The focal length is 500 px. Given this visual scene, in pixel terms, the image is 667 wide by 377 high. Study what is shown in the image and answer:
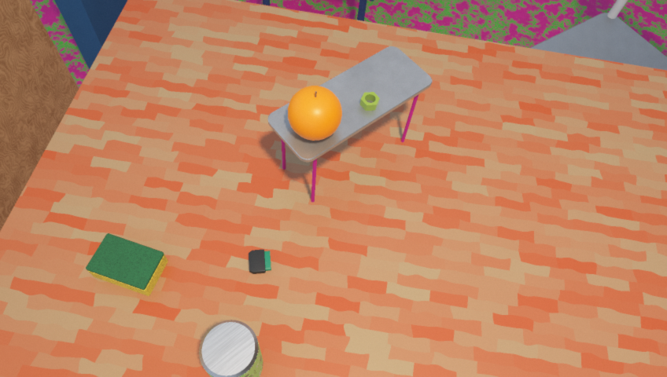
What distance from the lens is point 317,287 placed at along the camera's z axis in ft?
2.610

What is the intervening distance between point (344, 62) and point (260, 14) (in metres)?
0.223

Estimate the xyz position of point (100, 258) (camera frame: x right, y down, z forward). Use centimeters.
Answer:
(-35.2, 10.5, 76.1)

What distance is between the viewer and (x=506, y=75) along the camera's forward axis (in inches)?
41.37

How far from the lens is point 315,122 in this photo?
27.18 inches

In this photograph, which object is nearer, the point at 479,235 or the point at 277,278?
the point at 277,278

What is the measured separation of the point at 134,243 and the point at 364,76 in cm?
44.6

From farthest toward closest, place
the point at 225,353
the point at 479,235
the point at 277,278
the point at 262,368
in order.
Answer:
the point at 479,235 → the point at 277,278 → the point at 262,368 → the point at 225,353

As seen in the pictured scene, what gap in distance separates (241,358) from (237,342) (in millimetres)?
20

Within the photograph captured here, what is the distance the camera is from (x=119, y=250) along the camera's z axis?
76.9cm

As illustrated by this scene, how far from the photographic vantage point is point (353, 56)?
3.446 ft

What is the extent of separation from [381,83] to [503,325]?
425 mm

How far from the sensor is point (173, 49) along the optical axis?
1.030m

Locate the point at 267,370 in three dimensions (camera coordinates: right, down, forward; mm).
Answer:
(-95, 263, 729)

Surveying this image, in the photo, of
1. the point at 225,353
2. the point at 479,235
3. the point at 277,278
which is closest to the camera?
the point at 225,353

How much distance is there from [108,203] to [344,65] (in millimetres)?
522

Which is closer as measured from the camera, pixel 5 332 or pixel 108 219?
pixel 5 332

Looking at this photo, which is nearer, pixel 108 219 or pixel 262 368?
pixel 262 368

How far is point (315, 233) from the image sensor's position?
842 millimetres

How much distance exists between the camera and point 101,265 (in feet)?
2.478

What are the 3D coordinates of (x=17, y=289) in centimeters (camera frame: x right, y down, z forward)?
(-47.9, 15.3, 76.5)

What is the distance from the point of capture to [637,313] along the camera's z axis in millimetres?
807

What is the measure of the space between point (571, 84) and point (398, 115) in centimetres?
38.3
